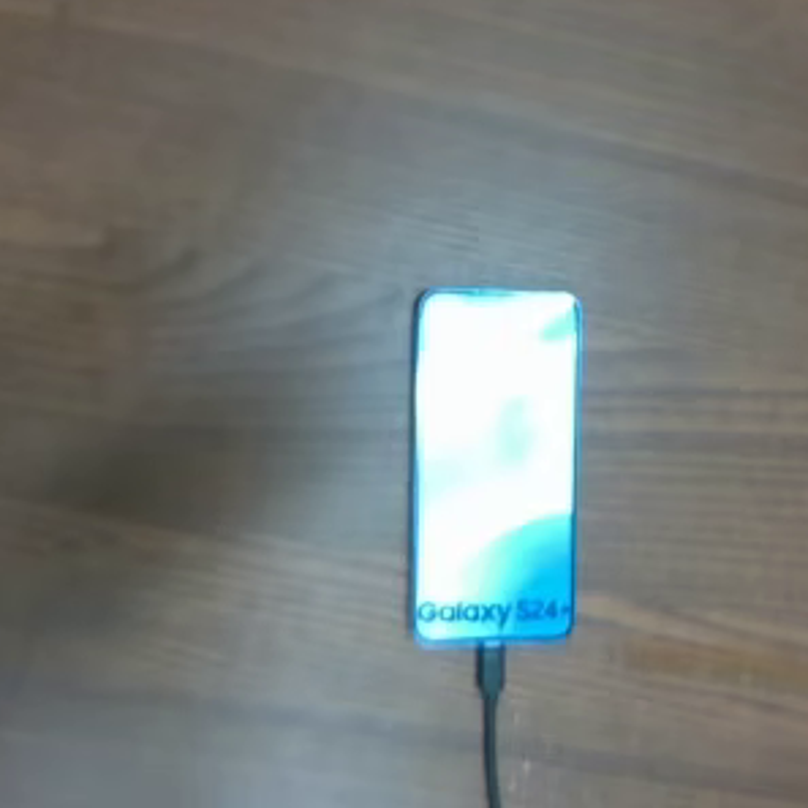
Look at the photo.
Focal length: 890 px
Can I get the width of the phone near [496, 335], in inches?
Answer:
3.0
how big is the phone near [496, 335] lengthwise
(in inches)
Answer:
6.2
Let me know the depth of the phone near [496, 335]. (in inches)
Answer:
15.8
